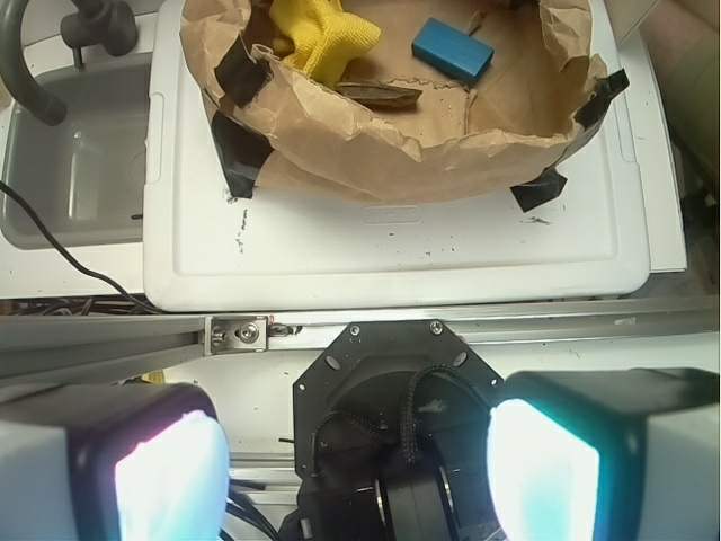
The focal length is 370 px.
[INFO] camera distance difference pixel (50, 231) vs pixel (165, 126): 60 mm
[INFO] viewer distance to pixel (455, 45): 289 mm
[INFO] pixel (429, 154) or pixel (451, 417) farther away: Pixel (451, 417)
